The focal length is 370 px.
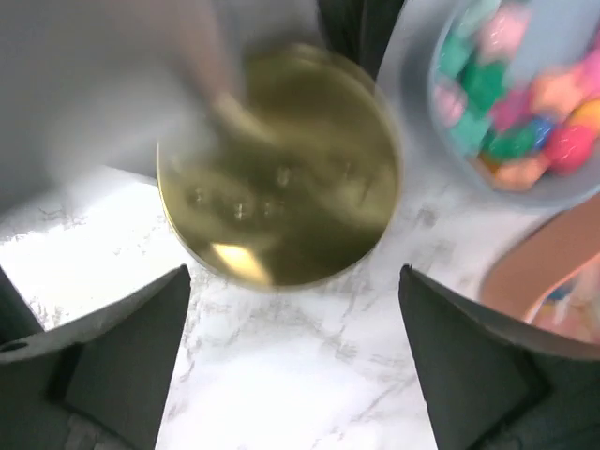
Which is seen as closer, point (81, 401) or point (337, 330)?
point (81, 401)

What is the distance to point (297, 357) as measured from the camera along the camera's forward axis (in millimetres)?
229

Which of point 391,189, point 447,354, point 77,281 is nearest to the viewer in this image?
point 447,354

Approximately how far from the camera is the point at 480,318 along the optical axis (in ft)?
0.304

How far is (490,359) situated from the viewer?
0.261ft

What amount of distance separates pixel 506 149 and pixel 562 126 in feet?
0.098

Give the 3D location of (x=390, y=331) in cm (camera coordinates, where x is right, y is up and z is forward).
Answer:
(5.7, -6.6, 22.7)

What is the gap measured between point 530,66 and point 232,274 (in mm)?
169

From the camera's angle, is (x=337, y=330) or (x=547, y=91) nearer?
(x=547, y=91)

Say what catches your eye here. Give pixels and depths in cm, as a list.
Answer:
- lid (281, 169): 12.1 cm

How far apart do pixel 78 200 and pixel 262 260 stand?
0.386 ft

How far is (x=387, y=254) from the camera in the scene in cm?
20.9

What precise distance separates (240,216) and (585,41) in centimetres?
18.1

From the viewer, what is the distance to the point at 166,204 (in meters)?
0.123

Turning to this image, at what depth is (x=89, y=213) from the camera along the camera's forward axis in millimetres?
190

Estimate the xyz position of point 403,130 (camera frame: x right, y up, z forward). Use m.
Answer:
(0.054, 0.048, 0.186)

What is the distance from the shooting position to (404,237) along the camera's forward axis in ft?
0.677

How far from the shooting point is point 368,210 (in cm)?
12.8
